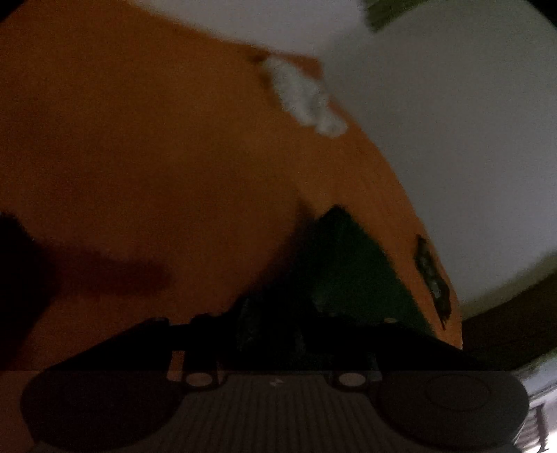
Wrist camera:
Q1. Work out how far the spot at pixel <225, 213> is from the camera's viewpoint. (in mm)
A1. About 260 mm.

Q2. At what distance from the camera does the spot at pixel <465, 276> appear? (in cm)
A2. About 131.0 cm.

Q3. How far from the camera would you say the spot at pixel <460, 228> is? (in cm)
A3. About 122.8 cm.

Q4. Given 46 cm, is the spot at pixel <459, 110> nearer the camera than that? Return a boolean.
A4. False

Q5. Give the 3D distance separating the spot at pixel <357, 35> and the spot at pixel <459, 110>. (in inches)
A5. About 27.3 in.

